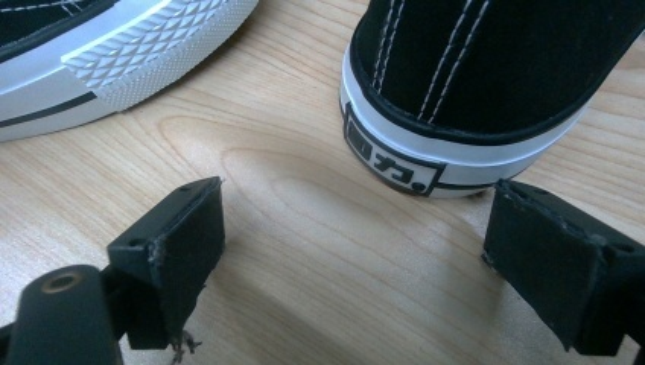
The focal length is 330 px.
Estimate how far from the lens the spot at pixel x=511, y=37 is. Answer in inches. The camera is 2.7 inches from the spot at pixel x=511, y=37.
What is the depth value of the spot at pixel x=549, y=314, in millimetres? It's 69 millimetres away.
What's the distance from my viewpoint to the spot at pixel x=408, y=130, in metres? About 0.090 metres.
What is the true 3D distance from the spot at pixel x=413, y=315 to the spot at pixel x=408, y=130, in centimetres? 5.3 centimetres
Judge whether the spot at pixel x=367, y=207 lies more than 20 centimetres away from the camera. no
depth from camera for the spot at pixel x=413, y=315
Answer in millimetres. Estimated at 94 millimetres.
